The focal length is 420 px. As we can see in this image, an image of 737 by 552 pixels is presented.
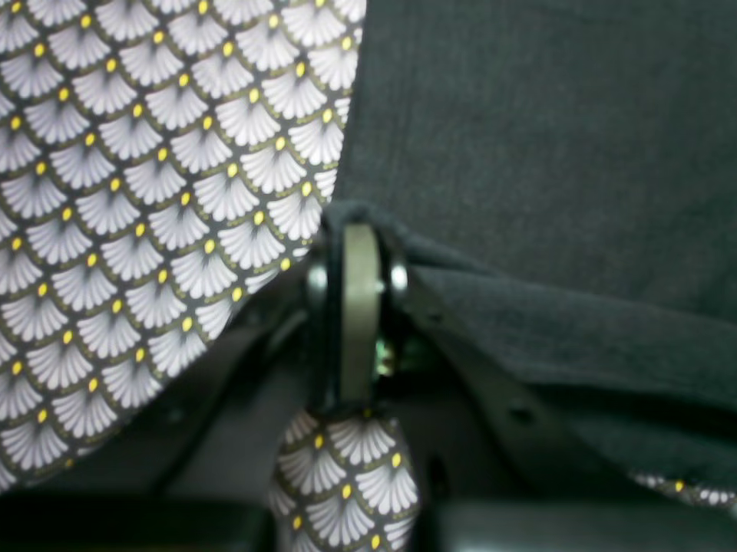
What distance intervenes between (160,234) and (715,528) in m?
0.22

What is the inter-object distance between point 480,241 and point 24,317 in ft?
0.75

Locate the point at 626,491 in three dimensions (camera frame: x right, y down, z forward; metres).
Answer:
(0.032, 0.027, 0.052)

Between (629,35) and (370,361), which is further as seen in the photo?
(629,35)

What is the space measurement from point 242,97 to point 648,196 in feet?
0.68

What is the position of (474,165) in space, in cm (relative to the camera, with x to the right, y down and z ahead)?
(5.2, -5.5, 21.1)

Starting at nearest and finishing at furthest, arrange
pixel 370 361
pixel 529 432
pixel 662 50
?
pixel 529 432
pixel 370 361
pixel 662 50

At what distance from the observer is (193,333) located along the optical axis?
7.89 inches

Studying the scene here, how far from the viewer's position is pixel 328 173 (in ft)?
0.69

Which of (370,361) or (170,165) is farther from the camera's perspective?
(170,165)

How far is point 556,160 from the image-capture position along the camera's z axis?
8.34 inches

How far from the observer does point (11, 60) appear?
0.20 meters

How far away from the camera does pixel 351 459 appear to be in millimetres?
202

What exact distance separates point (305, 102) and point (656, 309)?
0.643 ft

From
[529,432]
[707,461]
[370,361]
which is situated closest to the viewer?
[529,432]

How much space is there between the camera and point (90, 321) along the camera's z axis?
0.652 feet

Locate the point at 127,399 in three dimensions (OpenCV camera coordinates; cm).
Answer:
(-11.8, 6.1, 19.6)

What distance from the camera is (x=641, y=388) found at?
0.19m

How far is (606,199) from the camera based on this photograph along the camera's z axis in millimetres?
212

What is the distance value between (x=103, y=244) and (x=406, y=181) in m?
0.15

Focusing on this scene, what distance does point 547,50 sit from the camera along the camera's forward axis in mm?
215

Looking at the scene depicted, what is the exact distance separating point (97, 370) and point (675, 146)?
0.31 meters

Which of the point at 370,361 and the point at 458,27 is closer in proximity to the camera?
the point at 370,361
